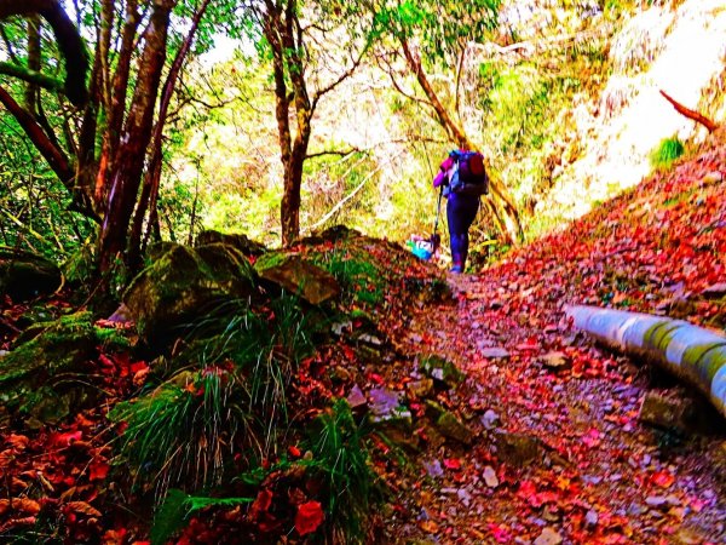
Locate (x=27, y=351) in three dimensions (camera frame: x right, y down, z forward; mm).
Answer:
(-2354, 556, 3258)

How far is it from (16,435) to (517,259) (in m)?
8.19

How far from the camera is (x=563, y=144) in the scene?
45.5ft

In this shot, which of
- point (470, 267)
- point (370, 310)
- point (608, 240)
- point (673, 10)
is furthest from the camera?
point (470, 267)

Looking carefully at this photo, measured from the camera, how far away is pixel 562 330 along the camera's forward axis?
5.63 metres

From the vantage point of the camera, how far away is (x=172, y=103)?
11.0 metres

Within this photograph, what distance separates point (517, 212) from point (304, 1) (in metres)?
7.89

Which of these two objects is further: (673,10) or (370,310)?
(673,10)

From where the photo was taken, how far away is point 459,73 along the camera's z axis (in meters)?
13.0

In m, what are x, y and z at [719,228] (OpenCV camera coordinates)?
(4.64, -0.57, 6.05)

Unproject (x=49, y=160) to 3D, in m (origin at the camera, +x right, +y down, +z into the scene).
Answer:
(-3.63, -1.29, 5.38)

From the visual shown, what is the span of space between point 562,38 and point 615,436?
41.0 feet

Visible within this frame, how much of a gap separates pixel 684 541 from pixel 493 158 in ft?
43.8

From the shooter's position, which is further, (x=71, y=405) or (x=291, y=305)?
(x=291, y=305)

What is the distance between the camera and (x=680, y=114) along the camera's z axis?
11.1m

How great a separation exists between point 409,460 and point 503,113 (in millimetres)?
13129

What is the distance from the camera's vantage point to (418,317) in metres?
6.14

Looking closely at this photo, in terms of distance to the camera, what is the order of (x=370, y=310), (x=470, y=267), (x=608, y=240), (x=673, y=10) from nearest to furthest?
(x=370, y=310), (x=608, y=240), (x=673, y=10), (x=470, y=267)

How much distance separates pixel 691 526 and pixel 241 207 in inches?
606

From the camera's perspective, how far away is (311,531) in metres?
2.42

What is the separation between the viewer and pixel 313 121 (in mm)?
17141

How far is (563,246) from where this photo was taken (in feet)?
27.5

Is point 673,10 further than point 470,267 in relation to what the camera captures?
No
